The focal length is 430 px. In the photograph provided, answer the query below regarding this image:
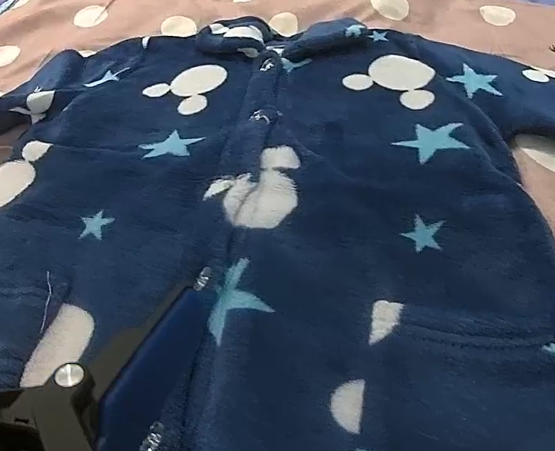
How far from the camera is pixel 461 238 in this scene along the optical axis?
220mm

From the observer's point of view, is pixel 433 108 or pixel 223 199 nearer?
pixel 223 199

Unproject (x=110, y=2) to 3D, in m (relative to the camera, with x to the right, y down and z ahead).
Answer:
(-0.373, -0.436, 0.754)

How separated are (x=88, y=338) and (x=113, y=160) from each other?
15.0cm

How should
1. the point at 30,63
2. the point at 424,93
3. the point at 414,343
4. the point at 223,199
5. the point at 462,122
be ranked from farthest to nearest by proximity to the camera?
the point at 30,63 → the point at 424,93 → the point at 462,122 → the point at 223,199 → the point at 414,343

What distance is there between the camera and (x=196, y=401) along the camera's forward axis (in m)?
0.17

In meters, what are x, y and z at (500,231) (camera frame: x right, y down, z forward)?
(0.123, 0.006, 0.215)

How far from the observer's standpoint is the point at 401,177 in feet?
0.87

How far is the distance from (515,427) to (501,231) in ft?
0.37

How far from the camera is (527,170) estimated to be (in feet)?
0.85

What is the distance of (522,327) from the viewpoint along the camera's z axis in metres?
0.17

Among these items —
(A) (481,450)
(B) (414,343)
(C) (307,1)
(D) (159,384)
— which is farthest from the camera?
(C) (307,1)

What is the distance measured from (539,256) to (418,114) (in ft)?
0.53

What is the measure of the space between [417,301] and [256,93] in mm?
234

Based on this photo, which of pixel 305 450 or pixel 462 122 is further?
pixel 462 122

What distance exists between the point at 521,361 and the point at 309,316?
10.1 centimetres

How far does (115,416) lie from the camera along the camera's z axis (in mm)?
76

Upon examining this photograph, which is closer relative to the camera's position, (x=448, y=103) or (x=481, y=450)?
(x=481, y=450)

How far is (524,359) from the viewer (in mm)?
162

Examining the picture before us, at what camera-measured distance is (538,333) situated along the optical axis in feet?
0.55

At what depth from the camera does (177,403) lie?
16.9cm

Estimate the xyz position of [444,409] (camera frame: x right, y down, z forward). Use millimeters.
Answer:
(65, 80, 159)

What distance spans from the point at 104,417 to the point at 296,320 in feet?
0.43
